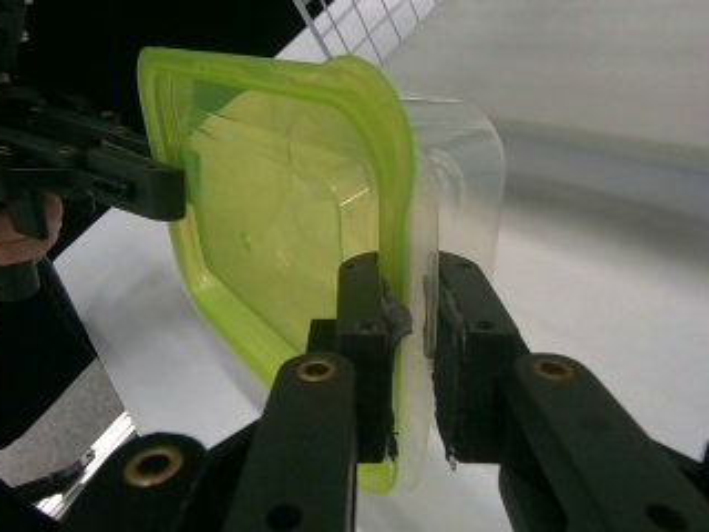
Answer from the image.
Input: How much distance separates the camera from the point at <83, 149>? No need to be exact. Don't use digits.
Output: Eight inches.
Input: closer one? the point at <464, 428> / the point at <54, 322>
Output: The point at <464, 428>.
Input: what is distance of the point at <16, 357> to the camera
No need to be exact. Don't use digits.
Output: Forty-four inches.
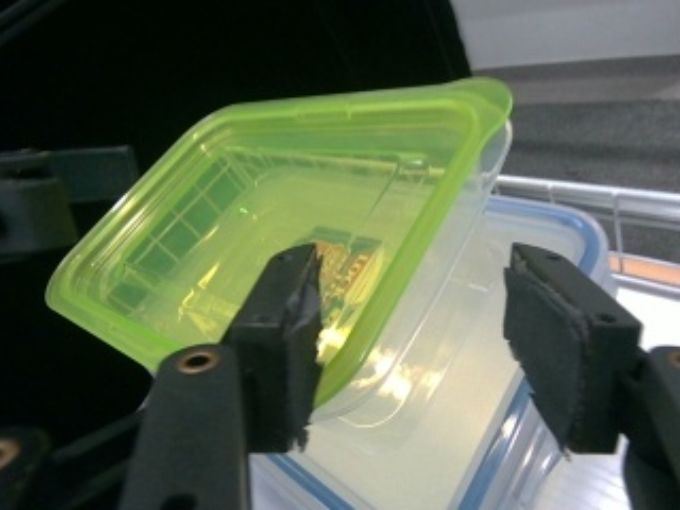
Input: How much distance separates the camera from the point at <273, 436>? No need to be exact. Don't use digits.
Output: Three inches.
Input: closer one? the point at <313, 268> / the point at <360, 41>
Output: The point at <313, 268>.
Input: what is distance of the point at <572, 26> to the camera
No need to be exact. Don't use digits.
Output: Sixty-two inches.
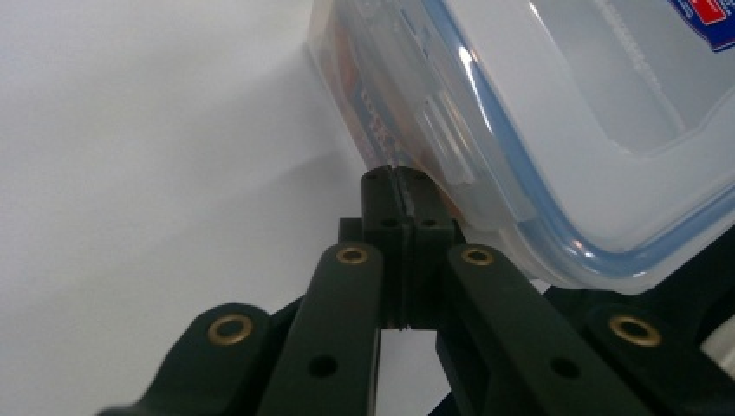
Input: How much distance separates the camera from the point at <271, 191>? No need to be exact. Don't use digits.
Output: Five inches.
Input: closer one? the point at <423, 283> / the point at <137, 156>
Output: The point at <423, 283>.
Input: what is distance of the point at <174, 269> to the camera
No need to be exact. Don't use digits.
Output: Four inches.
